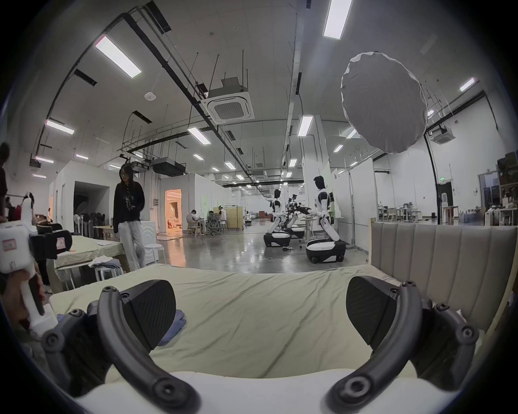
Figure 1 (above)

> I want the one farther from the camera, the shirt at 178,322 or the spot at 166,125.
The spot at 166,125.
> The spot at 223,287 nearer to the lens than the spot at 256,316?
No.
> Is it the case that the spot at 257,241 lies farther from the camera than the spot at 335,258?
Yes.
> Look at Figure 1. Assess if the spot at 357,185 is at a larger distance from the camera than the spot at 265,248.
No.
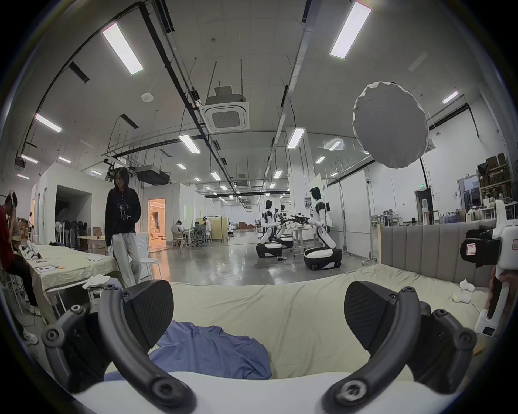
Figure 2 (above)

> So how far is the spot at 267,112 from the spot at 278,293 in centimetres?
644 cm.
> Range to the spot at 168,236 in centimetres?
658 cm.
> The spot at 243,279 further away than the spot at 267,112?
No.
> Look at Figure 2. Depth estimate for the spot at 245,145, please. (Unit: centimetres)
777 cm.
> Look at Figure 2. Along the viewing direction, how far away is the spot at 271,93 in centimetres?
445 cm.
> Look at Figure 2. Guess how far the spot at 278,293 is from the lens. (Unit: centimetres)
92 cm.
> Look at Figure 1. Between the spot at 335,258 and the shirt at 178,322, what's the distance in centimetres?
258 cm.
